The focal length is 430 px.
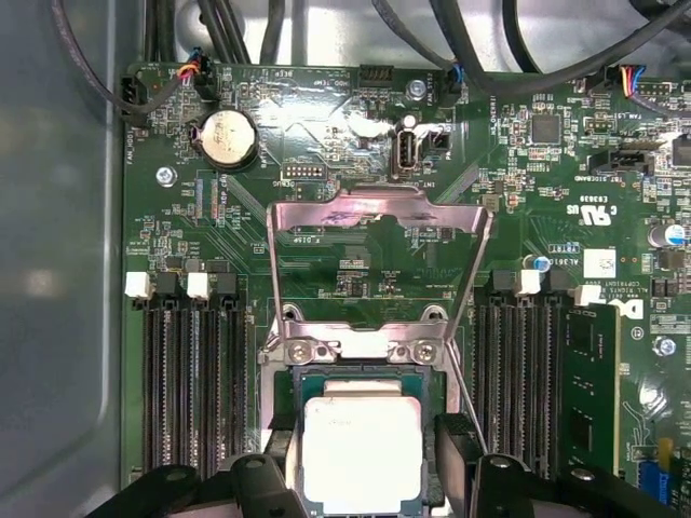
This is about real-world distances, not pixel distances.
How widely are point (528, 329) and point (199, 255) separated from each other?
0.424 feet

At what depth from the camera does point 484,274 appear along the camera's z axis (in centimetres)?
16.7

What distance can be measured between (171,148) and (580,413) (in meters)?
0.179

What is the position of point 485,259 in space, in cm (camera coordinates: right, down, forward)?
(5.5, -0.2, 16.7)

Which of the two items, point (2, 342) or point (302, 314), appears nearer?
point (2, 342)

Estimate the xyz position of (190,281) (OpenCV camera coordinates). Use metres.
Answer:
(-0.053, 0.006, 0.145)

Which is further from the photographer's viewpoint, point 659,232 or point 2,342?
point 659,232

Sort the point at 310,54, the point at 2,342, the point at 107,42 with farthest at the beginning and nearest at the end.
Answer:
the point at 310,54 > the point at 107,42 > the point at 2,342

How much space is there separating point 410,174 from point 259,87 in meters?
0.067

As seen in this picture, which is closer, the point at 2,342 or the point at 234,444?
the point at 2,342

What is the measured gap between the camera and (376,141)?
16.5 cm

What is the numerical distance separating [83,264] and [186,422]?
68 millimetres

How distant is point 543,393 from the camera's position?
0.537ft

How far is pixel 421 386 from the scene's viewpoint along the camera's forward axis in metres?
0.162

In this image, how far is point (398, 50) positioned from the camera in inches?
7.06

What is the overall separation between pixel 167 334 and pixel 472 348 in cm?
11.6

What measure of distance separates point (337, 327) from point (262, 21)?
0.436ft

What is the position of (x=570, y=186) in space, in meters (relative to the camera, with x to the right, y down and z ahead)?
(0.090, -0.031, 0.169)

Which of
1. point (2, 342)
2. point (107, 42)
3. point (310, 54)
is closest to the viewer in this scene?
point (2, 342)

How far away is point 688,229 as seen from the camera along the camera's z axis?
17.1 centimetres

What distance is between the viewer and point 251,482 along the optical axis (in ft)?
0.313

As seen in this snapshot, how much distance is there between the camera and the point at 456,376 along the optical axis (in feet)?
0.538

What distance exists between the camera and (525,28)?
0.599 ft
